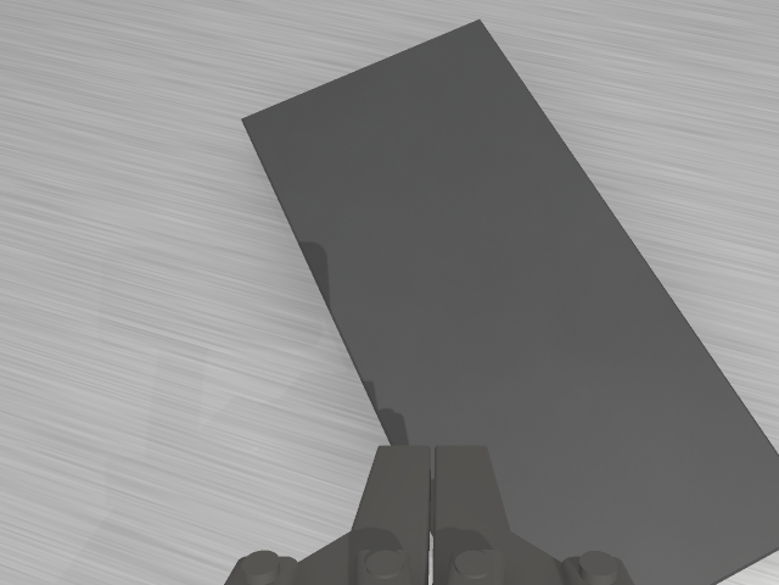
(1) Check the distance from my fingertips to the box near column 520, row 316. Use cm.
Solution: About 11.3 cm.
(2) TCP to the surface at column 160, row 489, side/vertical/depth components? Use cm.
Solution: 8.9 cm left; 7.1 cm down; 9.8 cm forward.
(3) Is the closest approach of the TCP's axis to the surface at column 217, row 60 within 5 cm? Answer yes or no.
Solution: No.
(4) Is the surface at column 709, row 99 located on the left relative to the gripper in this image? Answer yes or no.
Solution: No.
